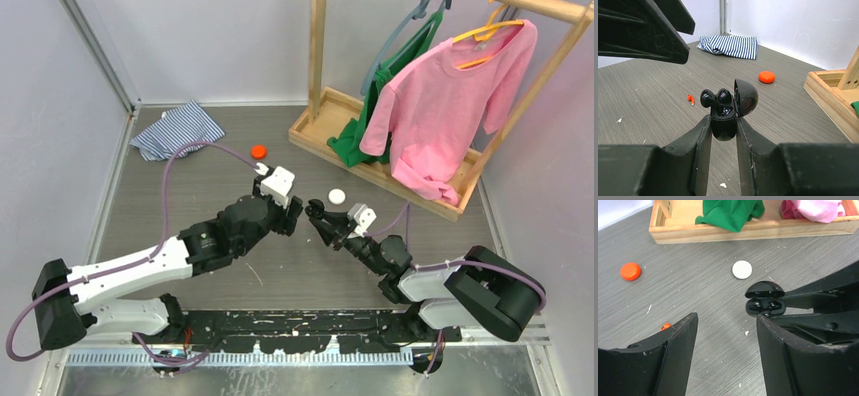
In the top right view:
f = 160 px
the open charging case at x=723, y=121 camera range = 12 centimeters.
the point at x=619, y=75 camera range = 52 centimeters.
the point at x=702, y=69 camera range = 55 centimeters.
